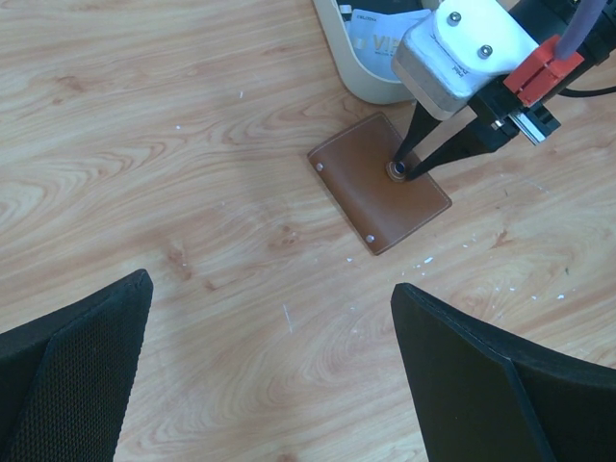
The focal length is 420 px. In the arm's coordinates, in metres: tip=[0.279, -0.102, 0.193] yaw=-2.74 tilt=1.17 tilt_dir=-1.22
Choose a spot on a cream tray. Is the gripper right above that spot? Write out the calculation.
Cream tray: at (358, 82)
Going straight down, the gripper lands at: (246, 326)
Gap right in the image ≈ 0.089 m
Gap up in the image ≈ 0.207 m
Image right, in the arm's axes = (cos(yaw), sin(yaw)) = (cos(-2.74), sin(-2.74)) = (-0.920, -0.391)
Image up, in the arm's axes = (-sin(yaw), cos(yaw)) = (0.391, -0.920)
Move = gap right · image right + gap up · image up = 0.089 · (-0.920, -0.391) + 0.207 · (0.391, -0.920) = (-0.001, -0.225) m
Target = tip + move = (0.279, -0.102) + (-0.001, -0.225) = (0.278, -0.327) m
Length of the move = √((-0.001)² + (-0.225)²) = 0.225 m
Lined up (within 0.02 m)? 0.225 ≥ 0.02, so no
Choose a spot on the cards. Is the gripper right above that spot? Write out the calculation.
Cards: at (376, 44)
Going straight down, the gripper lands at: (246, 326)
Gap right in the image ≈ 0.108 m
Gap up in the image ≈ 0.249 m
Image right, in the arm's axes = (cos(yaw), sin(yaw)) = (cos(-2.74), sin(-2.74)) = (-0.920, -0.391)
Image up, in the arm's axes = (-sin(yaw), cos(yaw)) = (0.391, -0.920)
Move = gap right · image right + gap up · image up = 0.108 · (-0.920, -0.391) + 0.249 · (0.391, -0.920) = (-0.002, -0.271) m
Target = tip + move = (0.279, -0.102) + (-0.002, -0.271) = (0.277, -0.373) m
Length of the move = √((-0.002)² + (-0.271)²) = 0.271 m
Lined up (within 0.02 m)? 0.271 ≥ 0.02, so no
